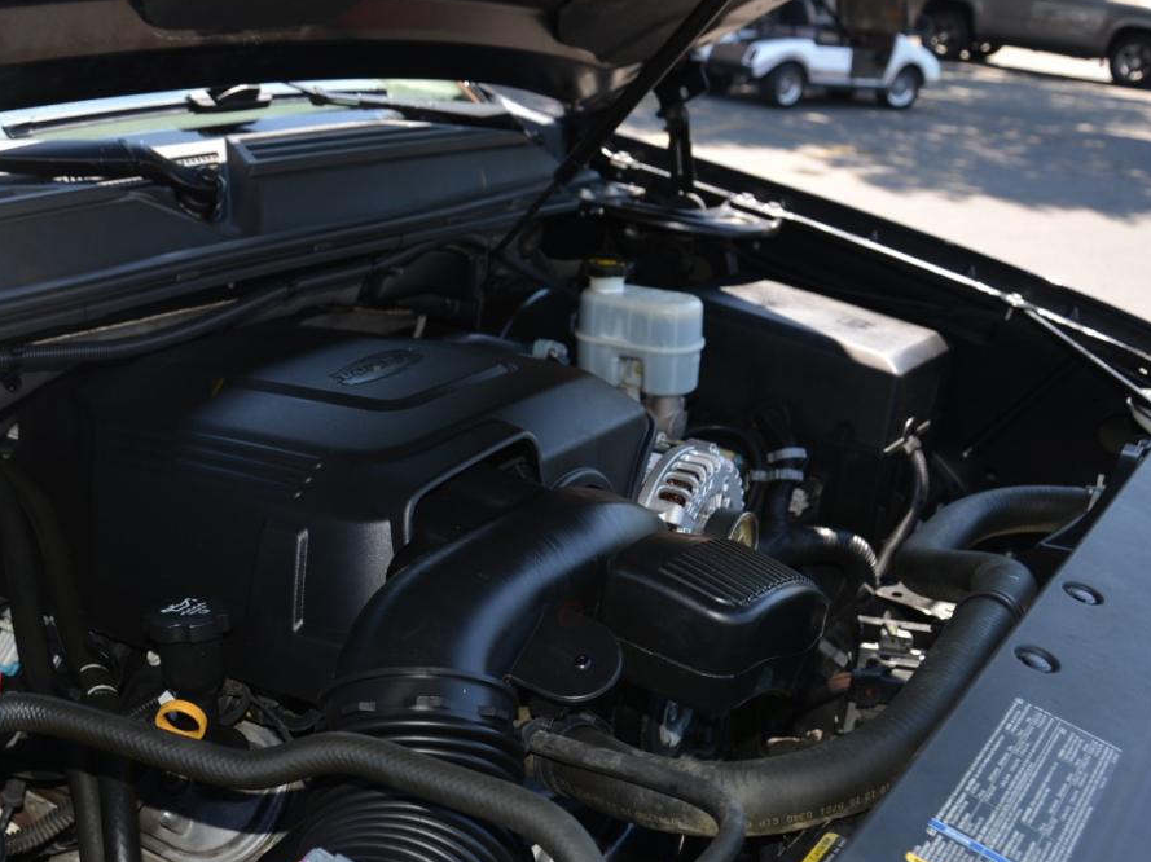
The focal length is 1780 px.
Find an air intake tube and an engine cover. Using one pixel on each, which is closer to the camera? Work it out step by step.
Air intake tube: at (455, 721), depth ≈ 103.7 cm
Engine cover: at (298, 471), depth ≈ 118.4 cm
Comparison: 103.7 < 118.4
Closer: air intake tube
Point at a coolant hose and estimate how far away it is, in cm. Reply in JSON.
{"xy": [908, 715], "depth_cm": 102.8}
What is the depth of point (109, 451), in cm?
124.5
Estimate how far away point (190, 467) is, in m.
1.210
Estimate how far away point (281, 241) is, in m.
1.453
